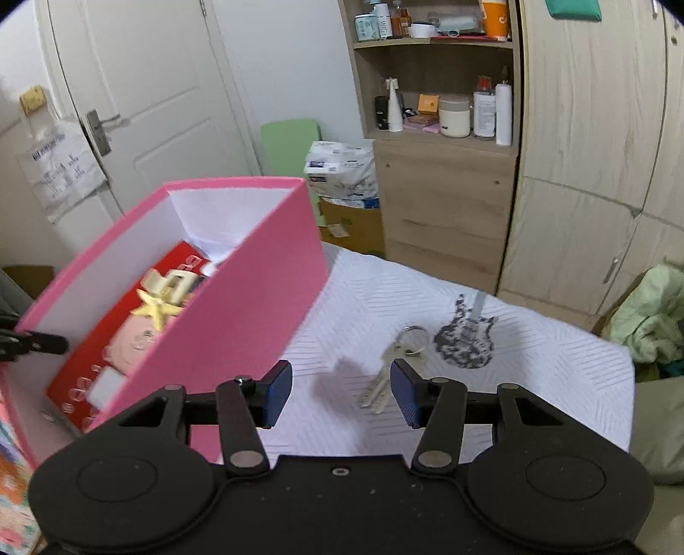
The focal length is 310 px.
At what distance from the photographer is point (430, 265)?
1170mm

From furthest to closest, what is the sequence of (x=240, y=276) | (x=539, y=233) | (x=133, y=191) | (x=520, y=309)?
1. (x=133, y=191)
2. (x=539, y=233)
3. (x=520, y=309)
4. (x=240, y=276)

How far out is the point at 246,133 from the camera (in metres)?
1.501

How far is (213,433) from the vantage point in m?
0.178

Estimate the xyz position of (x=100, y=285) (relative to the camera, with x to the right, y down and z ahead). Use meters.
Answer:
(-0.254, -0.012, 0.269)

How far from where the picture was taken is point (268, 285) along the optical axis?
8.80 inches

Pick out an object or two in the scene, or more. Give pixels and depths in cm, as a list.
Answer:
- white door (149, 106): 98.6 cm
- box (240, 308): 19.8 cm
- wardrobe (589, 149): 54.7 cm

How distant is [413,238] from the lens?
1.122m

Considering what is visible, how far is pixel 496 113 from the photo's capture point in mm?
719

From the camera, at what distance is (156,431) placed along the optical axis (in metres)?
0.060

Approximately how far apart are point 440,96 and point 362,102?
25.3 centimetres

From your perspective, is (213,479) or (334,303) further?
(334,303)

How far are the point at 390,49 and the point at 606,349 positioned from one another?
44.23 inches

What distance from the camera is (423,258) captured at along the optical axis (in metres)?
1.160

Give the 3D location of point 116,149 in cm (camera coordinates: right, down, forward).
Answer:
(-88.6, -58.7, 93.5)

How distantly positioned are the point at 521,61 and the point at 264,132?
4.267ft

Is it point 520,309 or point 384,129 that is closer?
point 520,309

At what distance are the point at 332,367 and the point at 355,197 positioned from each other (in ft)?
3.804
